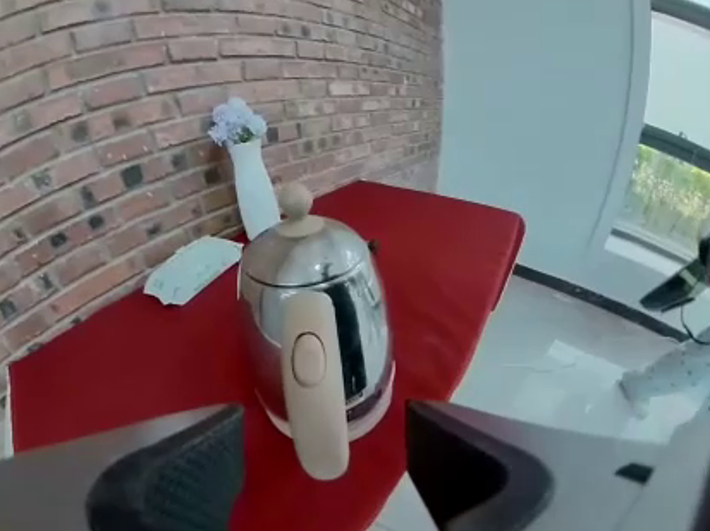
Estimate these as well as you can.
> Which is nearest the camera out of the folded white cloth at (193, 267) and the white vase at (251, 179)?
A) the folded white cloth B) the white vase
A
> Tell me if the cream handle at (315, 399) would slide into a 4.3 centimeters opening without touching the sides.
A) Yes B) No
A
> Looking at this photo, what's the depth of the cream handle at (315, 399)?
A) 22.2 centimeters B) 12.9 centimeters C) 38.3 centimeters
B
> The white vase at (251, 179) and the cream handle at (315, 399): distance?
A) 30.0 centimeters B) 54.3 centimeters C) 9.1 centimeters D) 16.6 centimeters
B
